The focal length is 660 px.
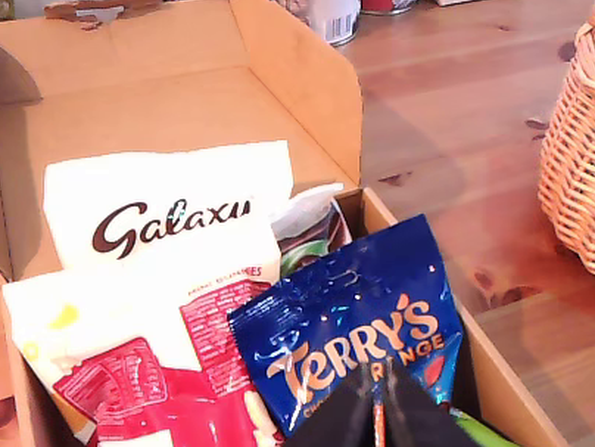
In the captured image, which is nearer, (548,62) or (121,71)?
(121,71)

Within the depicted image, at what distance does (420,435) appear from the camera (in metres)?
0.096

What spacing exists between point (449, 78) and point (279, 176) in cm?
31.8

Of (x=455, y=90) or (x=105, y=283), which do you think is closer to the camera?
(x=105, y=283)

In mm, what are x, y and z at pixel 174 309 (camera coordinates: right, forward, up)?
(-54, 299, -38)

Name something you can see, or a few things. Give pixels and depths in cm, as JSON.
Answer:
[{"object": "red-and-white bag", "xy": [168, 406], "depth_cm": 29.2}, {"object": "blue bag", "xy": [354, 331], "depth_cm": 30.3}]

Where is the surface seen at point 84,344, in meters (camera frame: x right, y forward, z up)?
(-0.091, 0.294, -0.052)

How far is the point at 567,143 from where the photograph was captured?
0.391 m

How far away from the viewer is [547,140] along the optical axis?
42.9 centimetres

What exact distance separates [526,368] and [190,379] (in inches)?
7.70

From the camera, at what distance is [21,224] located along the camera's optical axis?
0.378 meters

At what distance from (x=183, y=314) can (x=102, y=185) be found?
0.082 meters

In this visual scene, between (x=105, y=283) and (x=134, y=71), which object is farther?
(x=134, y=71)

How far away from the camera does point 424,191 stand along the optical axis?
488 millimetres

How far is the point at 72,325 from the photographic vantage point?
0.297 meters

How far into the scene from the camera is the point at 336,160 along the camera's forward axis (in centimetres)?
40.1

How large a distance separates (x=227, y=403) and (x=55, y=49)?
331 mm

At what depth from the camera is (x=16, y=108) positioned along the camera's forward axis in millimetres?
483
